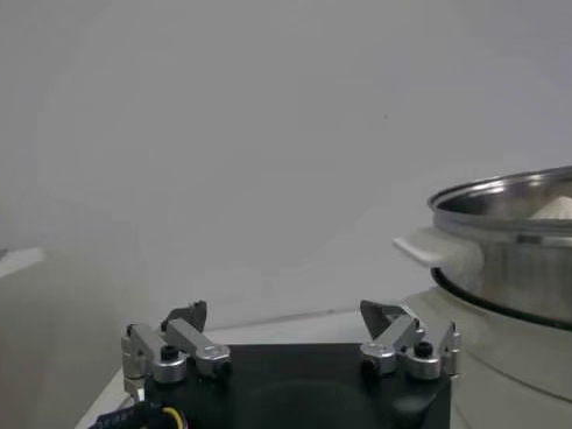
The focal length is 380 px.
- Say which is more distant from the camera: the surface at 49,213 or the surface at 552,317.
- the surface at 49,213
- the depth at the steamer wall at 541,262?
- Roughly 25.4 cm.
- Camera-to-surface at 179,148 range?
- Somewhere near 63.5 cm.
- How long would a straight line from the surface at 108,126 to the steamer wall at 541,262 be?
- roughly 62.0 cm
